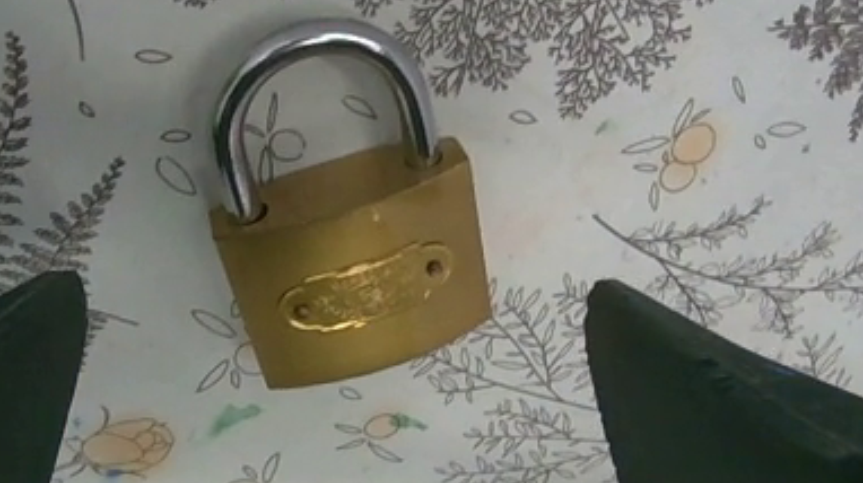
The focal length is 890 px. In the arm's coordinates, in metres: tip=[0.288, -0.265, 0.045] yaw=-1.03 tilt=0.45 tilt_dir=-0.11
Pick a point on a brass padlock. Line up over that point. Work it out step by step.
Brass padlock: at (353, 265)
Where the gripper would land: (317, 269)
Gap right in the picture ~ 0.006 m
Gap up in the picture ~ 0.001 m
Picture right, in the arm's axes = (cos(yaw), sin(yaw)) = (cos(-1.03), sin(-1.03)) = (0.515, -0.857)
Picture up, in the arm's axes = (-sin(yaw), cos(yaw)) = (0.857, 0.515)
Move = gap right * picture right + gap up * picture up = 0.006 * (0.515, -0.857) + 0.001 * (0.857, 0.515) = (0.004, -0.005) m
New position = tip + move = (0.288, -0.265) + (0.004, -0.005) = (0.292, -0.270) m
Distance to move = sqrt(0.004**2 + (-0.005)**2) = 0.006 m
Lined up to begin with (within 0.02 m)? 0.006 < 0.02, so yes
